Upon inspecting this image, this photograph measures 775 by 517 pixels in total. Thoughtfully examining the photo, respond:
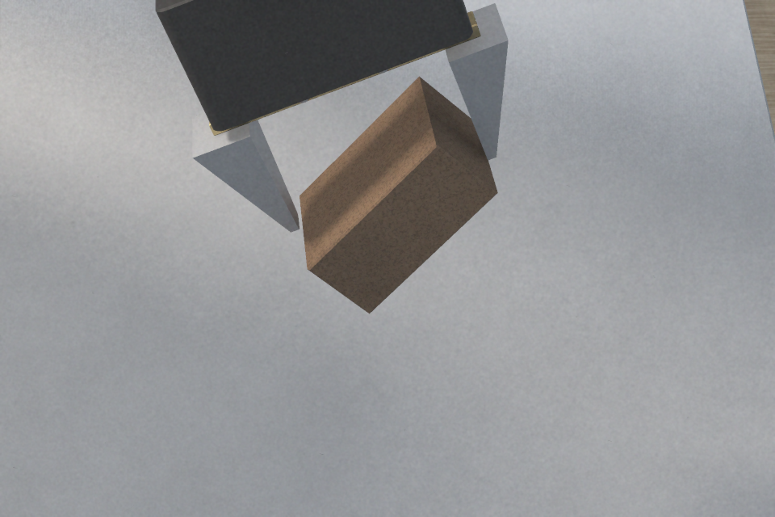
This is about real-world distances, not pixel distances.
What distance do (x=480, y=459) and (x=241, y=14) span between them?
0.311m

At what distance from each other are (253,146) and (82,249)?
0.772 ft

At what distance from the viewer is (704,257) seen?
0.965m

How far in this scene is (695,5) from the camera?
3.420 feet

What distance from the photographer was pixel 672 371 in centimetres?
93.0

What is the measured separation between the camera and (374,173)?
0.728 m

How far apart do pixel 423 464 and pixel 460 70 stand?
0.261m

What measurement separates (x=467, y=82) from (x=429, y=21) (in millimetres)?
33

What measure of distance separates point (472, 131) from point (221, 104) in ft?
0.384

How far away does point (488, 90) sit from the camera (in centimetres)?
70.8

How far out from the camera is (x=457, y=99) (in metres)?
0.989

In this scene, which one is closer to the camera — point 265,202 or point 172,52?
point 265,202

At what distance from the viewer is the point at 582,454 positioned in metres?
0.902

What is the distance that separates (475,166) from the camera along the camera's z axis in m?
0.718

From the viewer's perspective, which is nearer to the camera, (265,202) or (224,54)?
(224,54)

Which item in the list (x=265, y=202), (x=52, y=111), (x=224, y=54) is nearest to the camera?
(x=224, y=54)

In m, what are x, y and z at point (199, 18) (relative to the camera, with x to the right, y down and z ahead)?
(-0.072, -0.092, 0.674)

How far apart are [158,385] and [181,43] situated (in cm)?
25.7

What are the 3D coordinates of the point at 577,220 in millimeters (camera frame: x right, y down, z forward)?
(105, -21, 964)

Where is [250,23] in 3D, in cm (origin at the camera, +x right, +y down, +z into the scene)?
(-5.3, -9.1, 67.7)

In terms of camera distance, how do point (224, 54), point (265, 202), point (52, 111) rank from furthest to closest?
point (52, 111), point (265, 202), point (224, 54)

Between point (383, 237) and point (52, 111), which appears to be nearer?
point (383, 237)

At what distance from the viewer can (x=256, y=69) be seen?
68.8 cm
